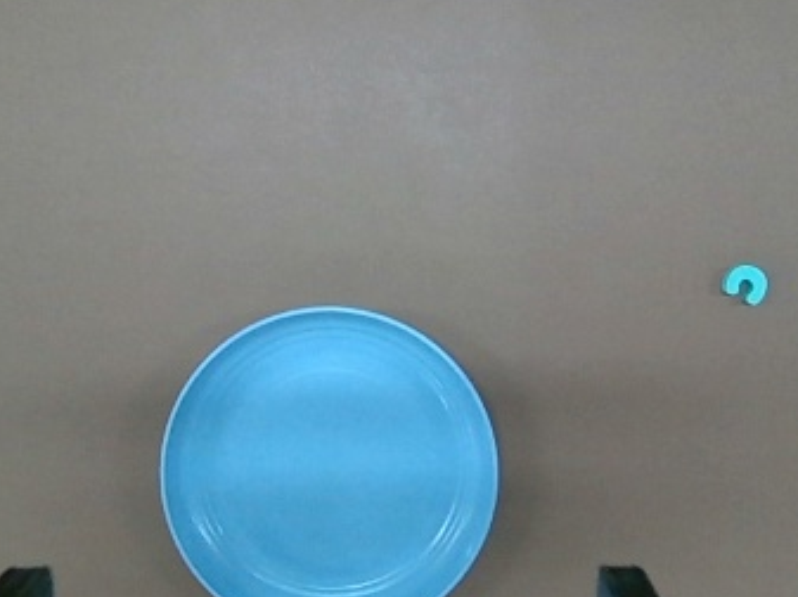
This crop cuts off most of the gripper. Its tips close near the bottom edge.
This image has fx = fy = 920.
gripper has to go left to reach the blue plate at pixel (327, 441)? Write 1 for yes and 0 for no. 1
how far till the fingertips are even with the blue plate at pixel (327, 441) 15.1in
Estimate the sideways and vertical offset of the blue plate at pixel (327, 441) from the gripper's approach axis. 1.0in to the left and 3.7in down
